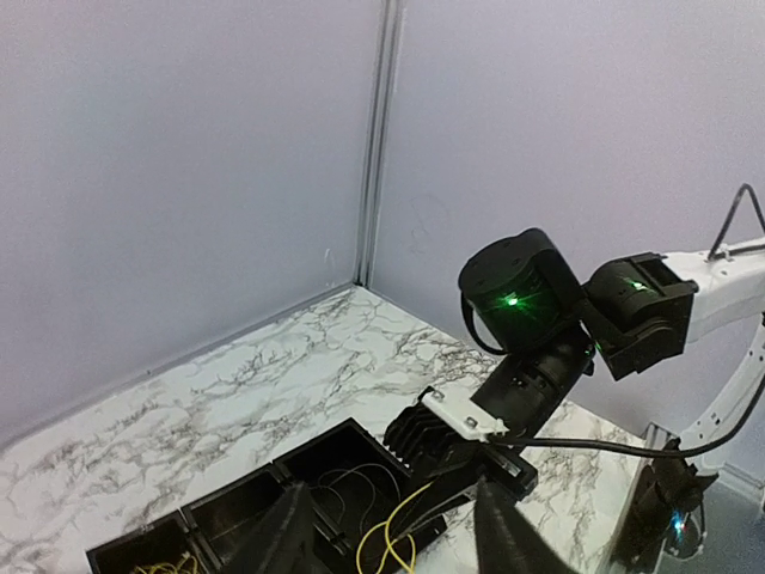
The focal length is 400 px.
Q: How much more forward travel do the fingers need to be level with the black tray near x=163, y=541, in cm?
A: 12.6 centimeters
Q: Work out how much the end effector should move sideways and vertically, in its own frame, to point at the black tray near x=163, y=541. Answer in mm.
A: Left 243 millimeters, then down 287 millimeters
